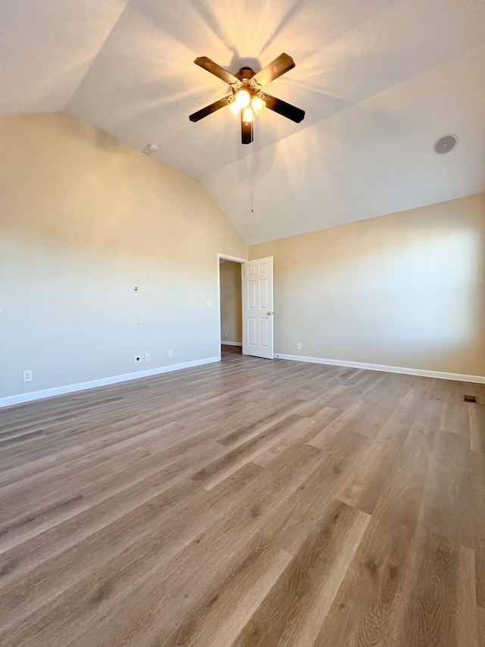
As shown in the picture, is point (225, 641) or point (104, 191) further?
point (104, 191)

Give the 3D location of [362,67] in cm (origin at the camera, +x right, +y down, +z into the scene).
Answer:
(115, -245, 238)

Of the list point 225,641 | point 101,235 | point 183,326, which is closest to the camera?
point 225,641

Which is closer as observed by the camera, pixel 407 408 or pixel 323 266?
pixel 407 408

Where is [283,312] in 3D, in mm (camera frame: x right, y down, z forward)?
(870, -228, 5344)

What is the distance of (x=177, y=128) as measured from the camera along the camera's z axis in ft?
10.7

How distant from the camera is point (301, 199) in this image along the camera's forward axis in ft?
14.1

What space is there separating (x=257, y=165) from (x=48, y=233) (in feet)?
10.4

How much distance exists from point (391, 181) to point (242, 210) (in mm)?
2556

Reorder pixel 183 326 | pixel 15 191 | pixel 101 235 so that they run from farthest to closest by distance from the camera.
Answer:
pixel 183 326 → pixel 101 235 → pixel 15 191

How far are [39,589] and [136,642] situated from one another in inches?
17.6

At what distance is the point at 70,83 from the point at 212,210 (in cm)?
267

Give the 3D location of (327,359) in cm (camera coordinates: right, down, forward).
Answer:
(161, 69, 471)

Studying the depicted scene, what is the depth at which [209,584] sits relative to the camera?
3.00 ft

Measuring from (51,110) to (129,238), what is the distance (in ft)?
5.10

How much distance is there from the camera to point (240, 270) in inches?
281

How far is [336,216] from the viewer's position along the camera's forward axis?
14.4 feet

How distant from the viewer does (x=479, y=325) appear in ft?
11.1

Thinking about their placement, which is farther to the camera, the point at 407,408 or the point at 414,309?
the point at 414,309

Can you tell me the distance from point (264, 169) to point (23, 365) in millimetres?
4318

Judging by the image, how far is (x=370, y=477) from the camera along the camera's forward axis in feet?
4.96

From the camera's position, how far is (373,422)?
222cm

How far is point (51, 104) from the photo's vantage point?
2.77m
